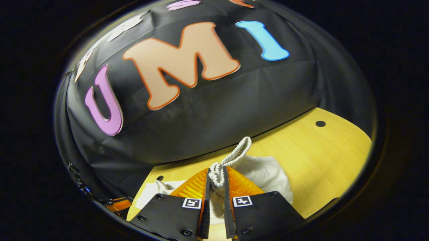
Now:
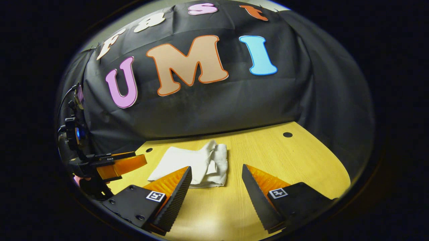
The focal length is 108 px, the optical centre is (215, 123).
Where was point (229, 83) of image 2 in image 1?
[243, 75]
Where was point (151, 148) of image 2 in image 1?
[162, 176]
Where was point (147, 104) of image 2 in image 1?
[139, 125]
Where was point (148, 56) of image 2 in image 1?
[126, 59]
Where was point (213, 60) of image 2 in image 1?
[216, 48]
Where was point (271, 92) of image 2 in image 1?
[291, 79]
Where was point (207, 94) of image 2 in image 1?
[219, 94]
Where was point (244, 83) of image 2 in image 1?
[261, 72]
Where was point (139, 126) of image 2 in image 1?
[138, 153]
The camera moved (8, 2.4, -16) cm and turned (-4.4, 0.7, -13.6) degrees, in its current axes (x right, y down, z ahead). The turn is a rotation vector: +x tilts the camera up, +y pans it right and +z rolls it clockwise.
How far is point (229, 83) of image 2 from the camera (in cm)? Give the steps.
Same point in image 1: (243, 75)
Lens distortion: too large to triangulate
Depth by eye: about 49.3 cm
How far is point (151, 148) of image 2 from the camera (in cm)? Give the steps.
Same point in image 1: (162, 176)
Lens distortion: too large to triangulate
Depth by eye: about 63.0 cm
